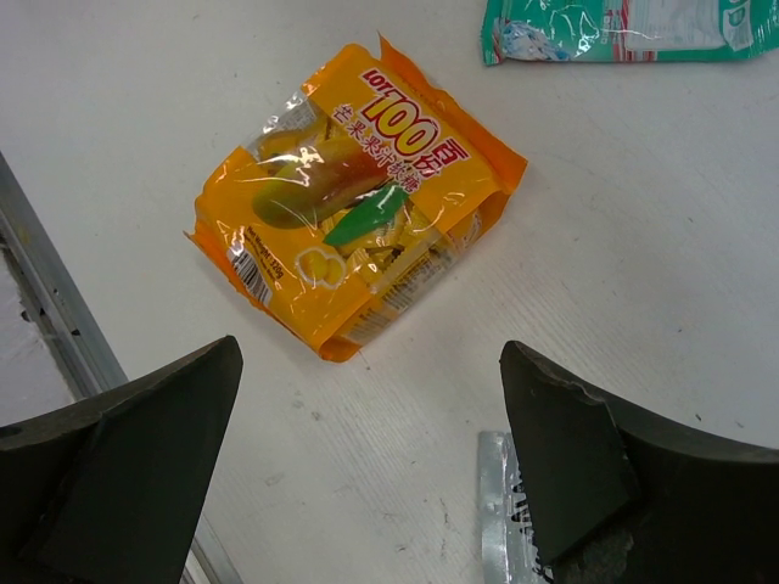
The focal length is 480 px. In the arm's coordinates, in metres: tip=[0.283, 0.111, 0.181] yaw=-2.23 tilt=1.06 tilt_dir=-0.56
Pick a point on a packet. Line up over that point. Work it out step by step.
Packet: pixel (342, 212)
Where the gripper would land: (424, 366)
Gap right in the picture ≈ -0.041 m
Gap up in the picture ≈ 0.086 m
Picture right, in the arm's axes = (cos(yaw), sin(yaw)) = (cos(-2.23), sin(-2.23)) = (-0.612, -0.790)
Picture up, in the arm's axes = (-sin(yaw), cos(yaw)) = (0.790, -0.612)
Move = gap right × picture right + gap up × picture up = -0.041 × (-0.612, -0.790) + 0.086 × (0.790, -0.612) = (0.093, -0.020) m
New position = tip + move = (0.283, 0.111) + (0.093, -0.020) = (0.376, 0.091) m
Distance to move = √(0.093² + (-0.020)²) = 0.095 m
Lined up before the move (within 0.02 m)? 0.095 ≥ 0.02, so no
